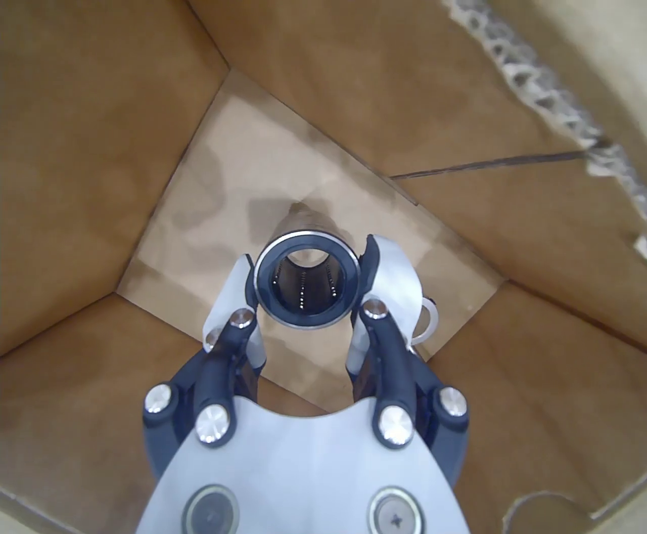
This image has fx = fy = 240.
<question>Can you tell if the surface at (200, 55) is closer to the camera than the surface at (368, 87)? Write 1 for yes and 0 for no.</question>
<answer>0</answer>
<question>Kindly provide the distance between the open brown cardboard box at pixel (75, 151) and the surface at (277, 109). Report lengths in m. Tell me briefly.</question>
<answer>That's roughly 0.126 meters.</answer>
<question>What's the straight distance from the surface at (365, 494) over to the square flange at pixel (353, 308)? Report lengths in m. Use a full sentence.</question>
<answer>I'd need a view that shows the square flange, and this one doesn't.</answer>
<question>Find which of the surface at (382, 316) and the surface at (334, 153) lies farther from the camera. Tell me briefly.</question>
<answer>The surface at (334, 153), it's more distant.</answer>
